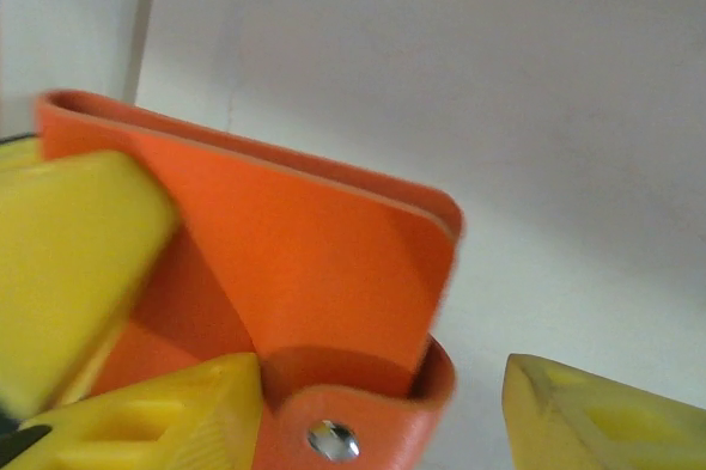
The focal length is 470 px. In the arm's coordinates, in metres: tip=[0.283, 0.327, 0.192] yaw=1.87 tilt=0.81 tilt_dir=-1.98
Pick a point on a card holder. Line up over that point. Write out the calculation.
Card holder: pixel (282, 268)
Spot straight below the gripper: (382, 376)
Offset right in the image ~ -0.005 m
Offset up in the image ~ 0.022 m
Image right, in the arm's axes = (cos(yaw), sin(yaw)) = (cos(1.87), sin(1.87)) = (-0.295, 0.956)
Image up, in the arm's axes = (-sin(yaw), cos(yaw)) = (-0.956, -0.295)
Move = offset right * image right + offset up * image up = -0.005 * (-0.295, 0.956) + 0.022 * (-0.956, -0.295) = (-0.020, -0.011) m
Goal = tip + move = (0.283, 0.327) + (-0.020, -0.011) = (0.263, 0.316) m
Length of the move = sqrt((-0.020)**2 + (-0.011)**2) = 0.023 m
Already lined up (within 0.02 m)? 0.023 >= 0.02, so no
